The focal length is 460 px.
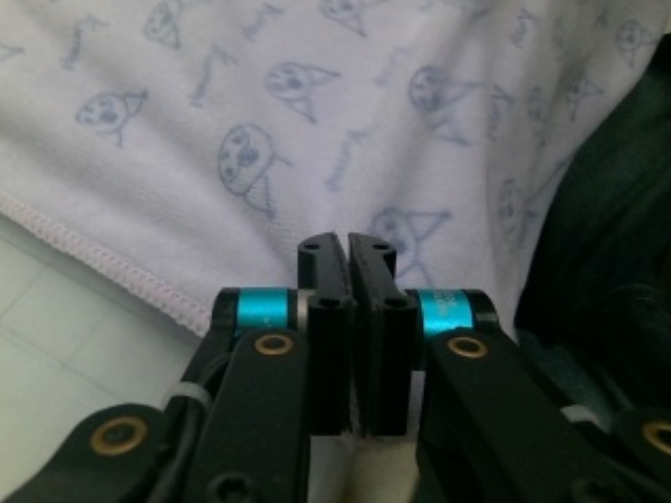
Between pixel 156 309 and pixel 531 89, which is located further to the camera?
pixel 531 89

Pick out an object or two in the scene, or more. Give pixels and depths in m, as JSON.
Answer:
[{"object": "cloth", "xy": [273, 126], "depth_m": 0.158}]

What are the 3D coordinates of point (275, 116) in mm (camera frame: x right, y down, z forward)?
(-22, -48, 160)

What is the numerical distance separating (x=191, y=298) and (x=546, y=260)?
0.27m

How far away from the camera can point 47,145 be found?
13.1cm

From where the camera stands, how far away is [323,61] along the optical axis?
177mm

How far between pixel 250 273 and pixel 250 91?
0.08 meters

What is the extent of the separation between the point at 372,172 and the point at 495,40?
9.6 cm

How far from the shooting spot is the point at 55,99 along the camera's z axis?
0.15 m

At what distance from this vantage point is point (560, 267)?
12.07 inches

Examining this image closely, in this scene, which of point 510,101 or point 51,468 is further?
point 510,101

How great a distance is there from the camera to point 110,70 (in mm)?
157

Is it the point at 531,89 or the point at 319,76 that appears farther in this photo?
the point at 531,89

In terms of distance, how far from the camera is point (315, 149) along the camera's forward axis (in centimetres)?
15.5

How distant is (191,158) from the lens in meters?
0.14

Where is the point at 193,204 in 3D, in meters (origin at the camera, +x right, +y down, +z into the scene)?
(-0.041, -0.014, 0.127)

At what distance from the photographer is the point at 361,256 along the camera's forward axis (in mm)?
98

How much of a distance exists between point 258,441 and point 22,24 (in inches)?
7.50
